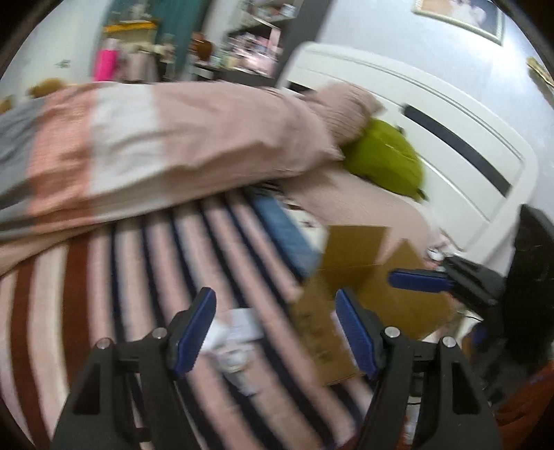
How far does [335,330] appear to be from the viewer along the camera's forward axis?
23.1 cm

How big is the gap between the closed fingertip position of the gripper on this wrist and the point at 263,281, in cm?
25.9

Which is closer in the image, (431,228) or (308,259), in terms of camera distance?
(308,259)

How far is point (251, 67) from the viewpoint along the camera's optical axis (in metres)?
1.142

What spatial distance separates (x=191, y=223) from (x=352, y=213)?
0.383 meters

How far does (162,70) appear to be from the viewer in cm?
122.2

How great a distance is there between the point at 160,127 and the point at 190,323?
42.6 centimetres

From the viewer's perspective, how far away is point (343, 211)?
51.7 cm

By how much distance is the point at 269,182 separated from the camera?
2.077 feet

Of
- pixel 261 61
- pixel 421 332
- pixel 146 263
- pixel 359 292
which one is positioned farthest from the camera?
pixel 261 61

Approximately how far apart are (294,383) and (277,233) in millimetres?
321

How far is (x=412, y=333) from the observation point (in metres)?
0.255

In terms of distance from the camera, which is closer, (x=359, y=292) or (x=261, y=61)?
(x=359, y=292)

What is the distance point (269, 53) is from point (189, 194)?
1.457m

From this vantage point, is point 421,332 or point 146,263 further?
point 146,263

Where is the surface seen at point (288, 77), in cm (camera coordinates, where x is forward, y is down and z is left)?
(112.2, -103.8, -8.6)

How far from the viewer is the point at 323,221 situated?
539mm

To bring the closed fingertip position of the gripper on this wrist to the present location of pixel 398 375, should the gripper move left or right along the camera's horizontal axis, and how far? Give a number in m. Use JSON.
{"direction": "right", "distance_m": 0.043}

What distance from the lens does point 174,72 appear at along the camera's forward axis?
5.672 feet

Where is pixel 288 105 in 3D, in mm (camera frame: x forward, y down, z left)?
(483, -337, -33)

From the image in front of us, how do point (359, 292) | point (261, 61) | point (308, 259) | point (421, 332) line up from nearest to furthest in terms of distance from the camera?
point (421, 332) < point (359, 292) < point (308, 259) < point (261, 61)

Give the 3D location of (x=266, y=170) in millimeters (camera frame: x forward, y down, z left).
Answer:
(506, -157, 23)

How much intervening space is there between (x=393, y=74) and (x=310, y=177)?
2.195 feet

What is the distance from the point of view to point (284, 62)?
42.64 inches

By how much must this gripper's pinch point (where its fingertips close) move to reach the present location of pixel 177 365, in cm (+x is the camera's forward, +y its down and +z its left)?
(-6.9, 1.4, 3.6)

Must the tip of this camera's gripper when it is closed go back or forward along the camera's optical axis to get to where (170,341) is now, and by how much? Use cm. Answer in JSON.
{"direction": "back", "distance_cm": 6.0}

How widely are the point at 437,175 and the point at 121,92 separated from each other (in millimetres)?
1014
